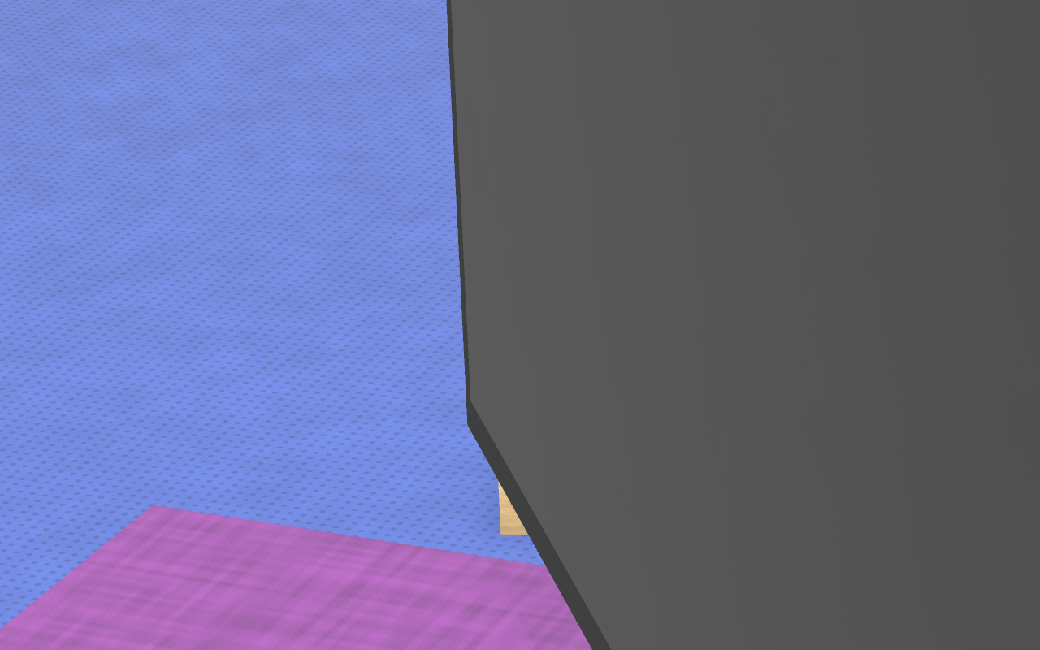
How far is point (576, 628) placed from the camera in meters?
1.214

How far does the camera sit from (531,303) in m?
1.055

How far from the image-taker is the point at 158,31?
156.49 inches

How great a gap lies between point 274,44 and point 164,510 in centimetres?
264.4

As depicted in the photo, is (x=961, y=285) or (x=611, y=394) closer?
(x=961, y=285)

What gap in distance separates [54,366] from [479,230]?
2129 mm

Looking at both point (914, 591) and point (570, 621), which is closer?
point (914, 591)

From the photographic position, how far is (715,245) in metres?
0.859

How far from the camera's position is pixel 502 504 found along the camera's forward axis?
113.72 inches

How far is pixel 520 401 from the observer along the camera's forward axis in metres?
1.085

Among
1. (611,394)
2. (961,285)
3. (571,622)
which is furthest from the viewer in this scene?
(571,622)

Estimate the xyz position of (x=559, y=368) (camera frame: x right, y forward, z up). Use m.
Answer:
(0.010, 1.031, -0.011)

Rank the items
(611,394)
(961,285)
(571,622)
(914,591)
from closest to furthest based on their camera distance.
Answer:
1. (961,285)
2. (914,591)
3. (611,394)
4. (571,622)

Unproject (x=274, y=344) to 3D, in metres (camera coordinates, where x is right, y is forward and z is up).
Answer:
(-0.189, 3.235, -0.015)

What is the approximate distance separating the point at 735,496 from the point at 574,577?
180mm

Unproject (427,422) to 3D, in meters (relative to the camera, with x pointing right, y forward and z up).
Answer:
(-0.067, 3.083, -0.071)

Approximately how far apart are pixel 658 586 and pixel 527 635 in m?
0.263

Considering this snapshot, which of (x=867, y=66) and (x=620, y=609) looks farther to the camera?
(x=620, y=609)

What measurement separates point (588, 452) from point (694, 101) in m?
0.166

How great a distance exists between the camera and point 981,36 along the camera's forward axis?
670mm

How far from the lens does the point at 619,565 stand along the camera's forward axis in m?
0.989

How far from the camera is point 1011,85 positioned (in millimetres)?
658

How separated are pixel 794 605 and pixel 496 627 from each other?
0.391 m
